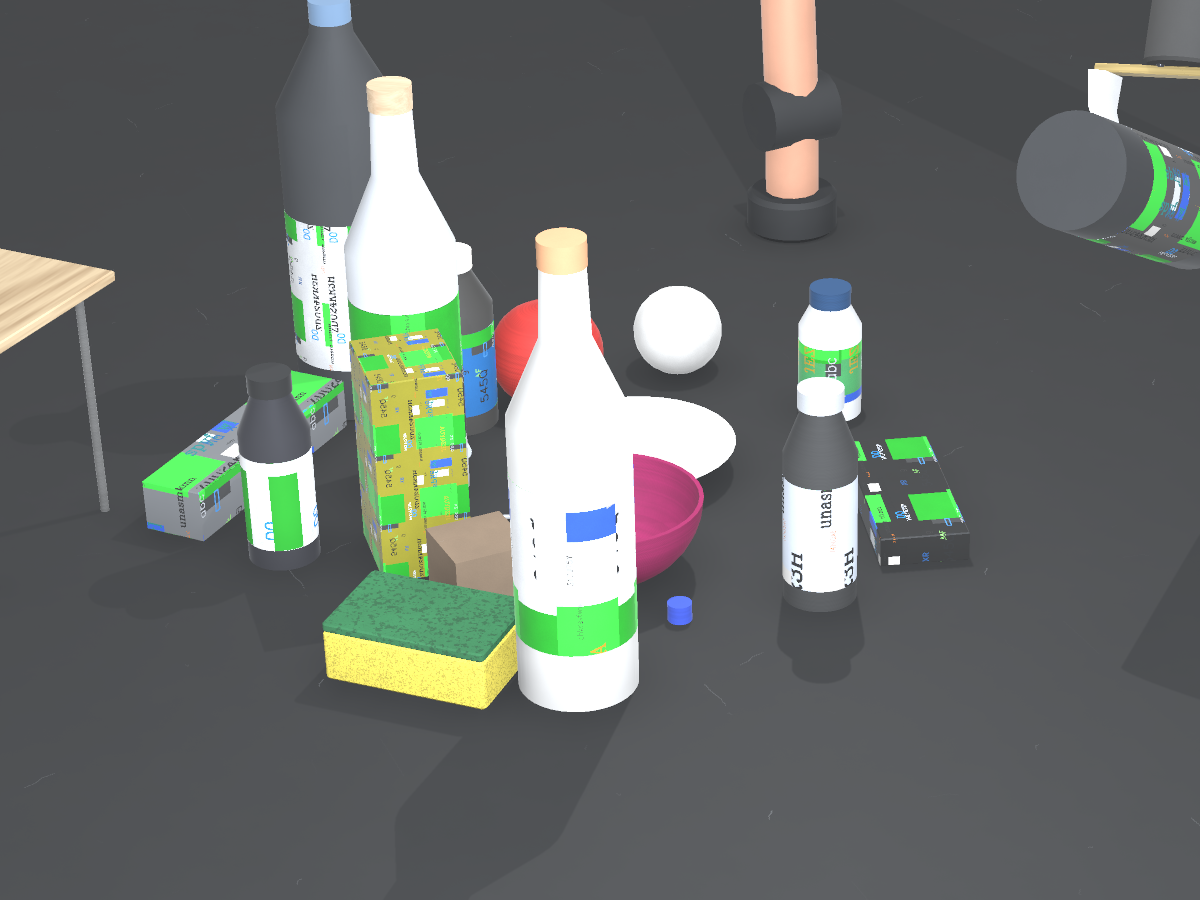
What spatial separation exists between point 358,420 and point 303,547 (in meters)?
0.095

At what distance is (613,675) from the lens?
1.781 meters

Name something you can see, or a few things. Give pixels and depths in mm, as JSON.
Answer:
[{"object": "cap", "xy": [679, 610], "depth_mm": 1867}, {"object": "box", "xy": [408, 444], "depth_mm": 1890}]

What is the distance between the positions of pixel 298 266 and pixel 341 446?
13.5 centimetres

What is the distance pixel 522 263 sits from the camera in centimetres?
239.3

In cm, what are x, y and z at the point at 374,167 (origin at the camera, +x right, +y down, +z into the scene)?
(-15.0, -18.8, 193.3)

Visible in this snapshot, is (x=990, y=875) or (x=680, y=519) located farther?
(x=680, y=519)

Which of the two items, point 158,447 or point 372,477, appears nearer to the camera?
point 372,477

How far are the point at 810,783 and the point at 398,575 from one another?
0.317m

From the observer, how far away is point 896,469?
2009 millimetres

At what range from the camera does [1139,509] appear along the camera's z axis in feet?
6.531

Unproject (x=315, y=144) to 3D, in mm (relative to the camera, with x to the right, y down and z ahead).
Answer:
(-201, -216, 2050)

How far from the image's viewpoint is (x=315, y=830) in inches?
66.18

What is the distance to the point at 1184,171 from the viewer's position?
1867 millimetres

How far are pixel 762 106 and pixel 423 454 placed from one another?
609mm

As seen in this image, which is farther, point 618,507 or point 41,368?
point 41,368

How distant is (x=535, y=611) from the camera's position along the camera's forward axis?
176.1 centimetres

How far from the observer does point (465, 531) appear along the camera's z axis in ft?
6.184
